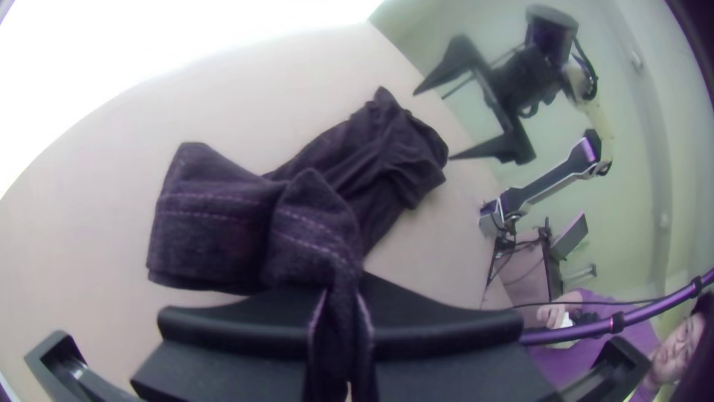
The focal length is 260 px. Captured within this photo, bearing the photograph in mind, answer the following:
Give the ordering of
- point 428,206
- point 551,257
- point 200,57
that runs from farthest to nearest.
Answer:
point 551,257, point 428,206, point 200,57

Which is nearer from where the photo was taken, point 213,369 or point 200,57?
point 213,369

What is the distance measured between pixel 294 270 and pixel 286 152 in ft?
0.99

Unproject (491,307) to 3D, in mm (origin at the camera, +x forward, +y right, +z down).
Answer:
(549, 398, 264)

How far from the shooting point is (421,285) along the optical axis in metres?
0.42

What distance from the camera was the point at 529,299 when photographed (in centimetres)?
85.0

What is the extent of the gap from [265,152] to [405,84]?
0.49m

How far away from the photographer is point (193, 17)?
330 millimetres

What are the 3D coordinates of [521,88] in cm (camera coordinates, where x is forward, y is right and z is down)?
(19.9, 19.2, -12.3)

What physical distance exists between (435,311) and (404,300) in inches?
0.46

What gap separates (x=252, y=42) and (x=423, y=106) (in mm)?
477

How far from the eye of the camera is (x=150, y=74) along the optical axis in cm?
26.6

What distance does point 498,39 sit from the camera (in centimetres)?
121.2

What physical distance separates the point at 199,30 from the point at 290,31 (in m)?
0.20

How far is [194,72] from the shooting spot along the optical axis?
310 mm

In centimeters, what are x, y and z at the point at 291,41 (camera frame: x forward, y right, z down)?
(45.0, -9.8, -34.3)

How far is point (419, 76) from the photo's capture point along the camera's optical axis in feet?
2.36

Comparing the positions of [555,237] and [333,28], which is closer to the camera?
[333,28]

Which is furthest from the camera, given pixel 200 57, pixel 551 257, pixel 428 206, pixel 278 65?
pixel 551 257

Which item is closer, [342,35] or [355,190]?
[355,190]

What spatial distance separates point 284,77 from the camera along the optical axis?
40.5 centimetres

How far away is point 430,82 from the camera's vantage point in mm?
239
